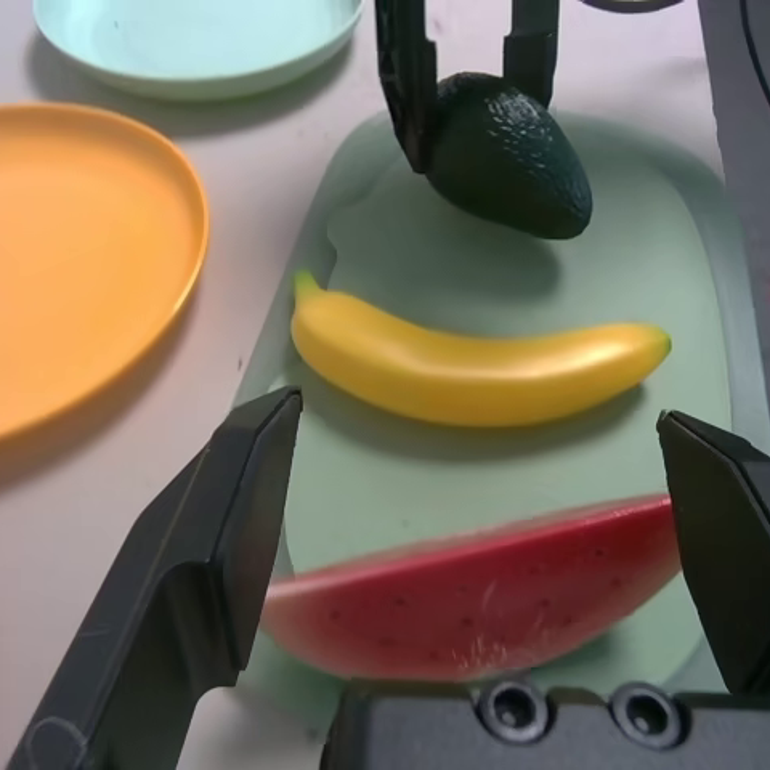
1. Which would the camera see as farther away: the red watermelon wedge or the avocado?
avocado
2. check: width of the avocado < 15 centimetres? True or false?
True.
